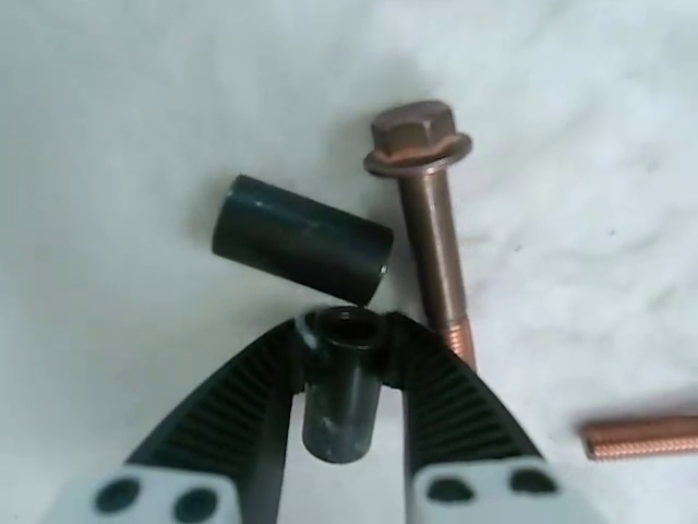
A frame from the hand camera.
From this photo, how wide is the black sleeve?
The real-world width of the black sleeve is close to 1.9 centimeters.

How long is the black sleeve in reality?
The actual length of the black sleeve is close to 4.1 centimeters.

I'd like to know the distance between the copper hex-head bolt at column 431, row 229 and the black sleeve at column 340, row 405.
From the copper hex-head bolt to the black sleeve it is 4.8 centimeters.

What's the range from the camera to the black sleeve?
Measured from the camera, the black sleeve is 11.9 centimeters away.

